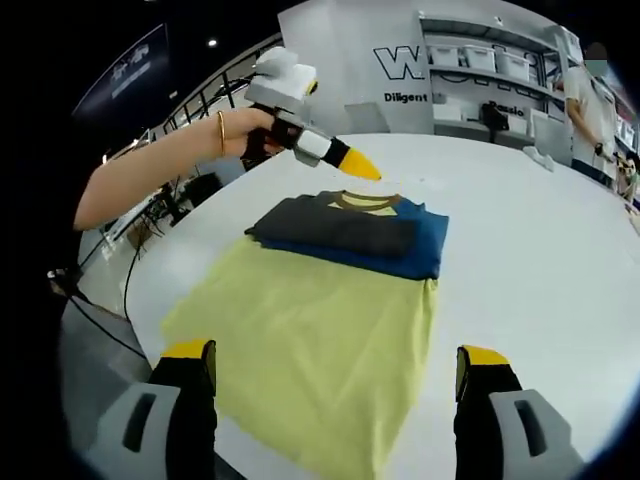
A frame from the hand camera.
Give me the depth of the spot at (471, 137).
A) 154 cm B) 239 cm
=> A
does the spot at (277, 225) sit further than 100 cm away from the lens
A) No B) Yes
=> A
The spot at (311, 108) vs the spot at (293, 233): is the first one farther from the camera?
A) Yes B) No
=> A
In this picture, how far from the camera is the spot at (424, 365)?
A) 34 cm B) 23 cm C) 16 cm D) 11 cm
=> C
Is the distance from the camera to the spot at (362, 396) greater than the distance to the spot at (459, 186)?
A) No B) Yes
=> A
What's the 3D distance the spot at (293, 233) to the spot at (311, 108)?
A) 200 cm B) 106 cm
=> A
